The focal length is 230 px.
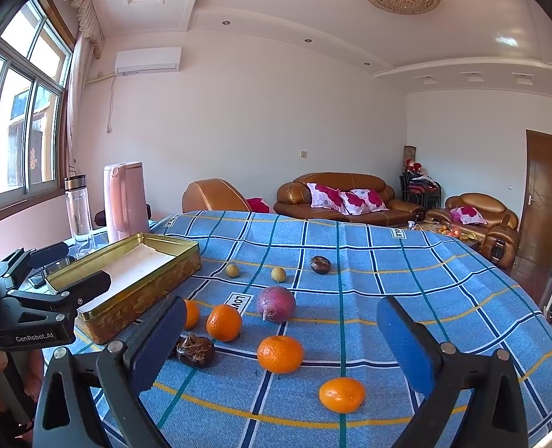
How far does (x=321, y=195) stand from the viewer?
8.607ft

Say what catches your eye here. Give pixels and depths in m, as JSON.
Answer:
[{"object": "purple fruit", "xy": [276, 304], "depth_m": 0.273}]

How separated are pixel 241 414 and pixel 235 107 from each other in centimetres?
290.3

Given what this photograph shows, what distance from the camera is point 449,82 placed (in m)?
2.56

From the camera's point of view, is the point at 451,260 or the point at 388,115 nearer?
the point at 451,260

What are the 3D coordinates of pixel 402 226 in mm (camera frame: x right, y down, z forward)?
(1759, 17, 2833)

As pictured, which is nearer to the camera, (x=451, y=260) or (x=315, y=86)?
(x=451, y=260)

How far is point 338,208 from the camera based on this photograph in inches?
100.94

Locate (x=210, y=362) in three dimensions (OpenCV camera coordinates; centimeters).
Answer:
(-7.3, 15.2, 21.3)

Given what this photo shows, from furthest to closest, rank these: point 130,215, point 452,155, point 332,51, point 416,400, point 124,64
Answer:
point 452,155, point 332,51, point 124,64, point 130,215, point 416,400

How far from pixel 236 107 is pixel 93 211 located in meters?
2.14

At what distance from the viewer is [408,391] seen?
0.16 meters

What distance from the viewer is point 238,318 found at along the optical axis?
25.2 centimetres

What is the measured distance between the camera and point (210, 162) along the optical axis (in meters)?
2.59

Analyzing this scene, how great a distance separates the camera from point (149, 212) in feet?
6.71

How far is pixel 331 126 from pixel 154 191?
2609 millimetres

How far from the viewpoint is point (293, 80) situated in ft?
8.97

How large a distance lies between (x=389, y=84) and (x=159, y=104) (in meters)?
4.03
